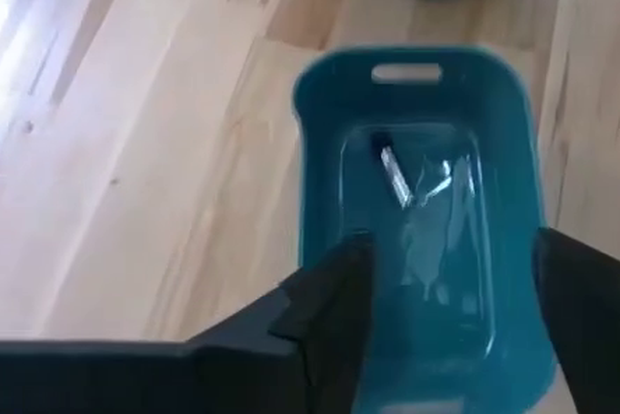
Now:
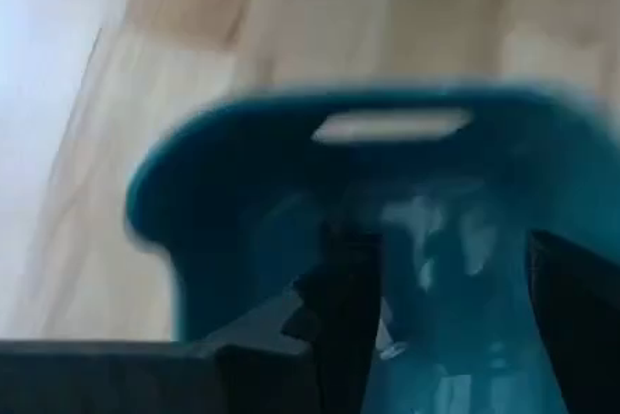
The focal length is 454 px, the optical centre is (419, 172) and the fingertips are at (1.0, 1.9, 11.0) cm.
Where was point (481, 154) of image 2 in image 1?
[456, 97]
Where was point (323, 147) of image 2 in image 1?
[375, 84]
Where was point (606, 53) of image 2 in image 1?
[540, 53]
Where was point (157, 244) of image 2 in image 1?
[300, 116]
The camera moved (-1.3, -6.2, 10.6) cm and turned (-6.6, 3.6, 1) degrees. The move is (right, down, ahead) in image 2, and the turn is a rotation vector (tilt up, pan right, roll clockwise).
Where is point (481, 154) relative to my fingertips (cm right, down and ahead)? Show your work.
In image 1: (456, 97)
Lens distortion: small
Without the rotation = (456, 97) rotated by (6.6, -3.6, -1) degrees = (426, 42)
Shift in y = 42 - 154 = -112 px
Pixels from centre = 42 - 172 = -130 px
Depth = (focal length × move down - pixels from centre × move ahead) / shift = (454 × (-6.2) - (-130) × 10.6) / (-112) = (-2814.8 - (-1378)) / (-112) = -1436.8 / (-112) = 12.8 cm
Right of the camera = (x - centre x) × depth / focal length = (481 - 419) × 12.8 / 454 = 1.7 cm
Down from the camera = (y - centre y) × depth / focal length = (154 - 172) × 12.8 / 454 = -0.5 cm
Offset = (right, down, depth) - fingertips = (1.7, -0.5, 12.8) - (1.0, 1.9, 11.0) = (0.7, -2.4, 1.8) cm
Between the fingers? no
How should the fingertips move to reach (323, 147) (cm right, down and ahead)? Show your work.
In image 1: (375, 84)
Lens distortion: small
Without the rotation = (375, 84) rotated by (6.6, -3.6, -1) degrees = (342, 28)
Shift in y = 28 - 147 = -119 px
Pixels from centre = 28 - 172 = -144 px
Depth = (focal length × move down - pixels from centre × move ahead) / shift = (454 × (-6.2) - (-144) × 10.6) / (-119) = (-2814.8 - (-1526.4)) / (-119) = -1288.4 / (-119) = 10.8 cm
Right of the camera = (x - centre x) × depth / focal length = (323 - 419) × 10.8 / 454 = -2.3 cm
Down from the camera = (y - centre y) × depth / focal length = (147 - 172) × 10.8 / 454 = -0.6 cm
Offset = (right, down, depth) - fingertips = (-2.3, -0.6, 10.8) - (1.0, 1.9, 11.0) = (-3.3, -2.5, -0.2) cm
Between the fingers? no
